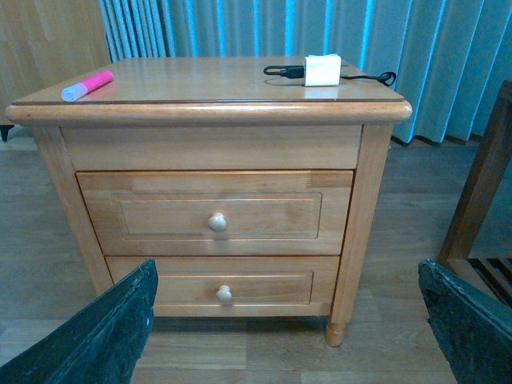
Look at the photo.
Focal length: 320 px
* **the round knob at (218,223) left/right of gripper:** left
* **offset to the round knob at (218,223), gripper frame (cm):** 6.2 to the left / 18.3 down / 28.5 forward
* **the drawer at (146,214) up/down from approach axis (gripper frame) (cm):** 17.9 down
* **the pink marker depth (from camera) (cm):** 38.3
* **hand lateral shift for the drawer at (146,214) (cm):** 16.5 to the left
